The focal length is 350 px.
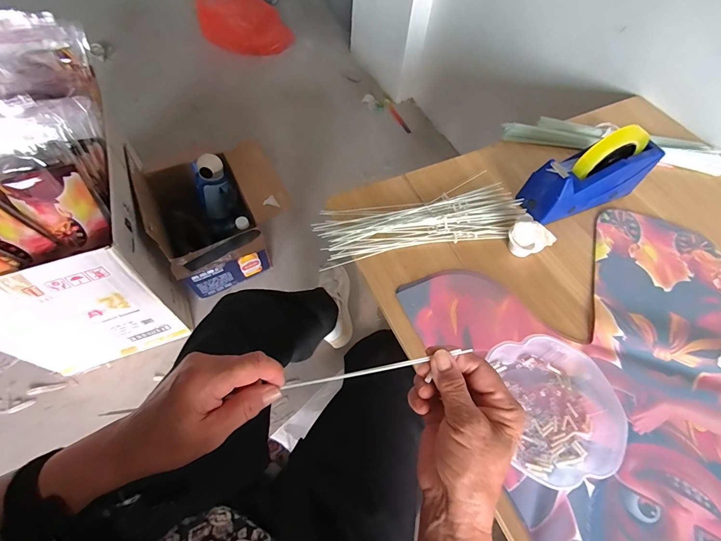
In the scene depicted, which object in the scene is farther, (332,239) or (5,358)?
(5,358)

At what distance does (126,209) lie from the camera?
0.715 metres

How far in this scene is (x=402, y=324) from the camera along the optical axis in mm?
480

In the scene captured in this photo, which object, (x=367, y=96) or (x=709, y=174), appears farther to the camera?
(x=367, y=96)

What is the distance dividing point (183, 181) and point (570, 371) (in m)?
1.005

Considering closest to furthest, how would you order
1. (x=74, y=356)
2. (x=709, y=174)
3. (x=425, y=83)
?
(x=709, y=174)
(x=74, y=356)
(x=425, y=83)

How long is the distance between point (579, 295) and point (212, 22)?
5.846 ft

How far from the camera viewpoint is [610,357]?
1.549ft

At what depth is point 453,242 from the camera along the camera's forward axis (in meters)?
0.553

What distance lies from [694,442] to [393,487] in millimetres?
383

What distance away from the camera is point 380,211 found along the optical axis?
1.854 feet

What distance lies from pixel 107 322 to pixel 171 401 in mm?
694

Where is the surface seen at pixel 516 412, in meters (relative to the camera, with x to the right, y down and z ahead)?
(0.113, 0.103, 0.253)

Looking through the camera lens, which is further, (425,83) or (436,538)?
(425,83)

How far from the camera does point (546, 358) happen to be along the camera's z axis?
0.454 metres

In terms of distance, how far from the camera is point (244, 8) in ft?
5.040

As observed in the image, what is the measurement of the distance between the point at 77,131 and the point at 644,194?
111.4cm

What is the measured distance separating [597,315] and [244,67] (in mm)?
1732

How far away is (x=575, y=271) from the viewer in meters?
0.539

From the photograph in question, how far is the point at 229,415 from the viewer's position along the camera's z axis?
25.8 centimetres

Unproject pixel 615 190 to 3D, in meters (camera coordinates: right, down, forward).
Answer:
(0.425, -0.133, 0.580)

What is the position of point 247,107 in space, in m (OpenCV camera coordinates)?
(-0.509, -0.737, 1.570)

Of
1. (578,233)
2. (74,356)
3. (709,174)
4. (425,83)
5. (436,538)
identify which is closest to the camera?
(436,538)
